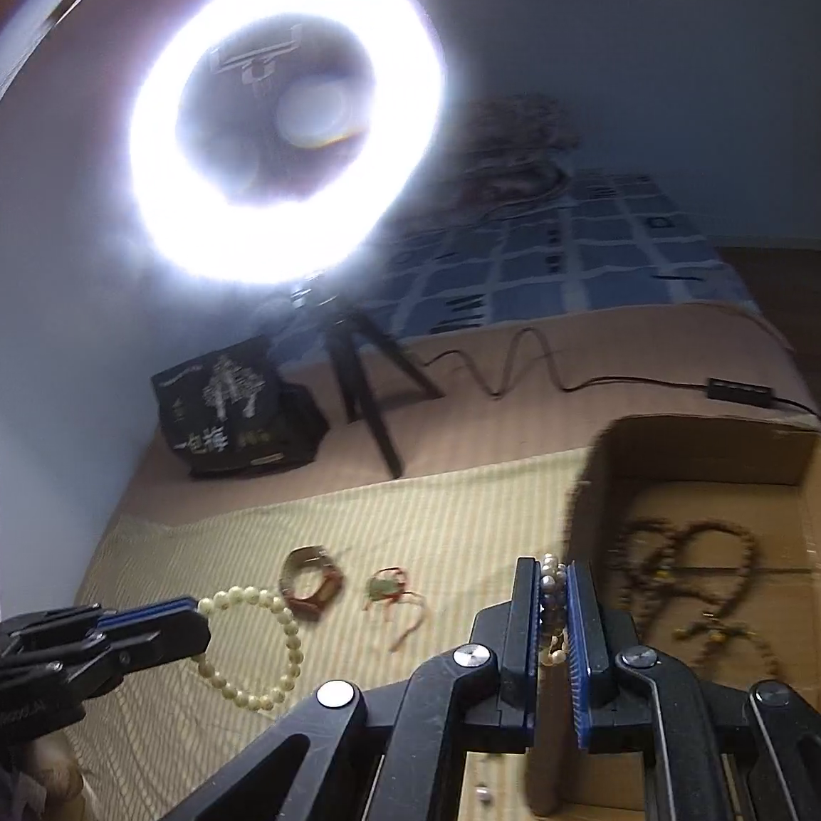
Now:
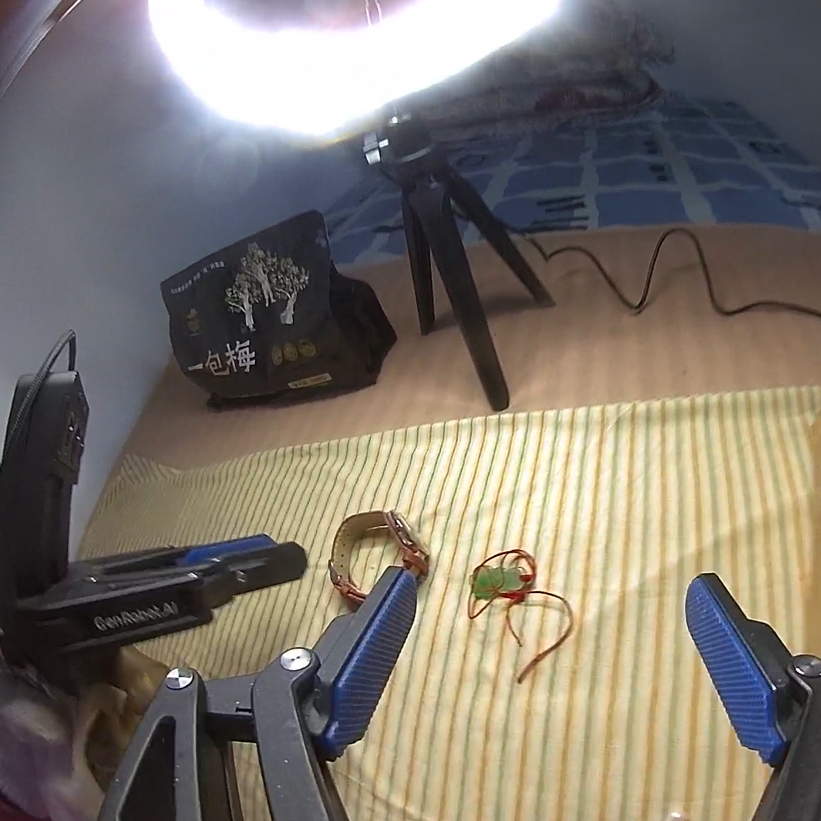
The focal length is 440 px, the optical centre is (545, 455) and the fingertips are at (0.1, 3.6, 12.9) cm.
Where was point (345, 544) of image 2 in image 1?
[291, 570]
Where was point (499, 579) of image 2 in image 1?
[384, 587]
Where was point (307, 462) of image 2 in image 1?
[266, 518]
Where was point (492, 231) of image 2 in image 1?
[386, 348]
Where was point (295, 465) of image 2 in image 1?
[257, 520]
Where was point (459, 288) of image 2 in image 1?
[361, 395]
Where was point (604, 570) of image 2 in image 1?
[449, 579]
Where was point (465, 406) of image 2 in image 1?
[373, 475]
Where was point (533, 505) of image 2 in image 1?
[409, 540]
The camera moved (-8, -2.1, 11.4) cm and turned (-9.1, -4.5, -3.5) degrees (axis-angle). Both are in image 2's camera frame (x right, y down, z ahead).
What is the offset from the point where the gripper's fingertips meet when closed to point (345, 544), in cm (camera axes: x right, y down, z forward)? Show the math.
Match in image 1: (291, 570)
Lens distortion: too large to triangulate
Depth by eye ≈ 24.3 cm
Right of the camera ≈ -12.1 cm
Down from the camera ≈ 5.4 cm
Offset = (right, down, depth) − fingertips = (-12.1, 5.4, 24.3) − (0.1, 3.6, 12.9) = (-12.2, 1.8, 11.4) cm
Between the fingers? no
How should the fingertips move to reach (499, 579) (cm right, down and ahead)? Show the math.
Match in image 1: (384, 587)
Lens distortion: too large to triangulate
Depth by eye ≈ 22.1 cm
Right of the camera ≈ -2.4 cm
Down from the camera ≈ 6.5 cm
Offset = (right, down, depth) − fingertips = (-2.4, 6.5, 22.1) − (0.1, 3.6, 12.9) = (-2.5, 2.9, 9.2) cm
Between the fingers? no
